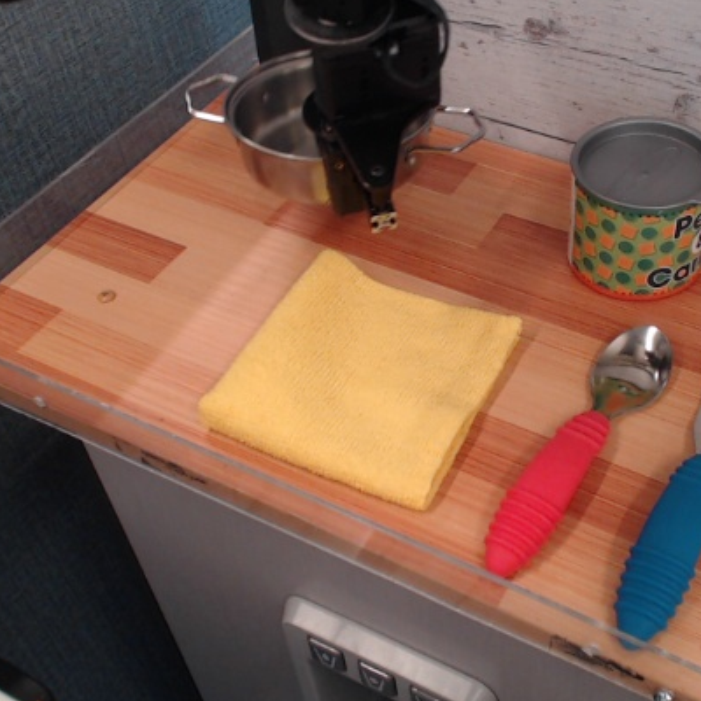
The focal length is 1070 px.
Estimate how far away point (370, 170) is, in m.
0.41
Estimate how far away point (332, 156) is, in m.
0.43
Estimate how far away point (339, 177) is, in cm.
44.3
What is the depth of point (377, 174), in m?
0.41
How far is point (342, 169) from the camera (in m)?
0.44
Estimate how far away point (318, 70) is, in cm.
42.1
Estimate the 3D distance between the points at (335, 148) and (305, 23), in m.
0.06
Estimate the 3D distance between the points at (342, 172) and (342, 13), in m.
0.08
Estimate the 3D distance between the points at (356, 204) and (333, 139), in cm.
4.5
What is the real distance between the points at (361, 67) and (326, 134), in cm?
6.2
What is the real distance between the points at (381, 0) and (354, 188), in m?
0.10
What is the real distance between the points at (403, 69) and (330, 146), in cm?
4.7
